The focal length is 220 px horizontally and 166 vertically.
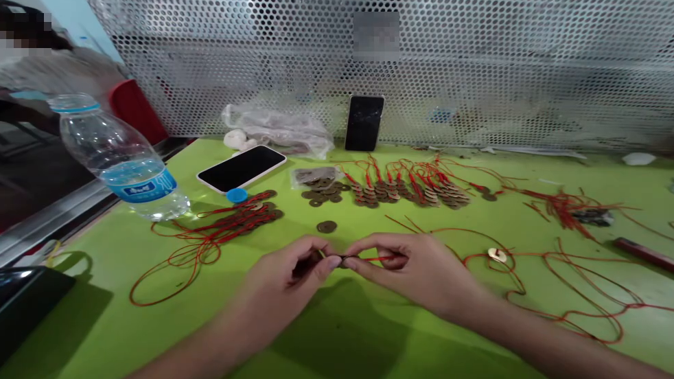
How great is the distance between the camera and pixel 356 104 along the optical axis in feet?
1.490

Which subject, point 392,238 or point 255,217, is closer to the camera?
point 392,238

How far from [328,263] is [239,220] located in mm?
184

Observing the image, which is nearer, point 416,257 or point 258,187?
point 416,257

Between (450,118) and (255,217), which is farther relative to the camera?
(450,118)

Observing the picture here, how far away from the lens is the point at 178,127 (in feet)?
1.710

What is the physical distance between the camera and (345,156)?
505mm

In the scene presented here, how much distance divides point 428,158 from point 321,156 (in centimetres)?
25.7

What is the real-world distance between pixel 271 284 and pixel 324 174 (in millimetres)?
287

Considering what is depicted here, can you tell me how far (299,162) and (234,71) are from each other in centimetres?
28.7

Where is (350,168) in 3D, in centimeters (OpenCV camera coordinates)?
(2.9, -5.9, 45.6)

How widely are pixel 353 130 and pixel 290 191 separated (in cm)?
24.3

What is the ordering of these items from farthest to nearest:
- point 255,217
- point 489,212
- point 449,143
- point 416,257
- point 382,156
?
1. point 449,143
2. point 382,156
3. point 489,212
4. point 255,217
5. point 416,257

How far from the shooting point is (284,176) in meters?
0.414

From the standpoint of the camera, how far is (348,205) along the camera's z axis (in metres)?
0.370

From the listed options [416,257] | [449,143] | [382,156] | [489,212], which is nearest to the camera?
[416,257]

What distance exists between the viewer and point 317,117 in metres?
0.488

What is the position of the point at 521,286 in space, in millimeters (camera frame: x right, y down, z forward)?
(217, 150, 285)

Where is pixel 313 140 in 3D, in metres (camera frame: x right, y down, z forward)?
(-0.053, -0.149, 0.474)

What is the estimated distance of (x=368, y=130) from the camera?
48.7 cm

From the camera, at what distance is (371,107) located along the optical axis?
458mm

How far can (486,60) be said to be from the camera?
38.5 cm

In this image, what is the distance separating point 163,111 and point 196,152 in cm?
16.1
